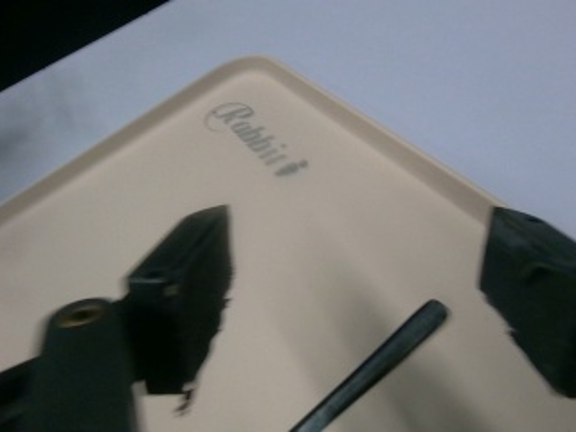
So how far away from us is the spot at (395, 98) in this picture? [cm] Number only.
23.8

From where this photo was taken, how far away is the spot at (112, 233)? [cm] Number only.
24.3

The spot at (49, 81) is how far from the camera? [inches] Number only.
16.4

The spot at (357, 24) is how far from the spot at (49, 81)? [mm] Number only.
319

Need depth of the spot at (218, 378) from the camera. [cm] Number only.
16.6

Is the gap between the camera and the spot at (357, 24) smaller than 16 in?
yes

